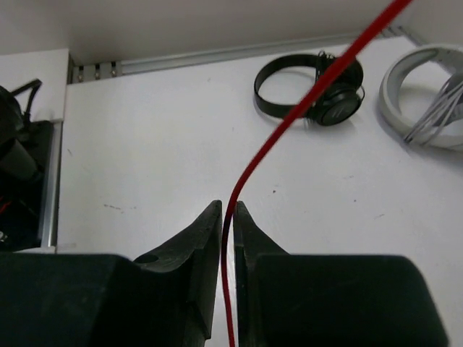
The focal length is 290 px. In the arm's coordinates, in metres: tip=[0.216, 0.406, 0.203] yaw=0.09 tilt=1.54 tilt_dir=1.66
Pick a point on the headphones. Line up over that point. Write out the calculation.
Headphones: at (439, 128)
Where the gripper would land: (224, 300)
Error right in the image: about 0.286 m
Error up in the image: about 0.210 m
Image right, in the arm's axes = (cos(yaw), sin(yaw)) = (cos(0.09), sin(0.09)) = (0.996, 0.090)
Image up, in the arm's axes = (-sin(yaw), cos(yaw)) = (-0.090, 0.996)
Move = error right * image right + error up * image up = 0.286 * (0.996, 0.090) + 0.210 * (-0.090, 0.996) = (0.266, 0.235) m
New position = tip + move = (0.216, 0.406) + (0.266, 0.235) = (0.482, 0.641) m
Distance to move = sqrt(0.266^2 + 0.235^2) = 0.355 m
Already lined up (within 0.02 m)? 0.355 >= 0.02, so no
